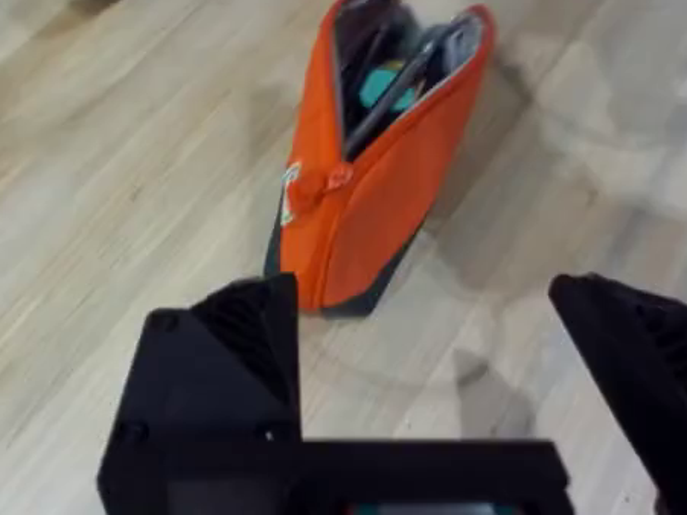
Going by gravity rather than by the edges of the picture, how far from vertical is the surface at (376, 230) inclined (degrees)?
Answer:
25 degrees
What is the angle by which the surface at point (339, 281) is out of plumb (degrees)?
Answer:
25 degrees
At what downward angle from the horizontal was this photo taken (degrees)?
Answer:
67 degrees
